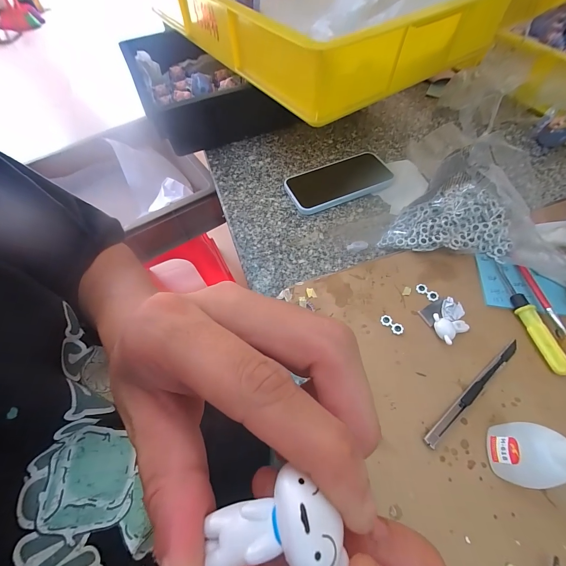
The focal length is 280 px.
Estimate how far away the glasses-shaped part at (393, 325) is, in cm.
31.2
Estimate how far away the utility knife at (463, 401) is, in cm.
27.4
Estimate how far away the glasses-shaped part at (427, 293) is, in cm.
33.2
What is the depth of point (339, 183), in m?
0.43
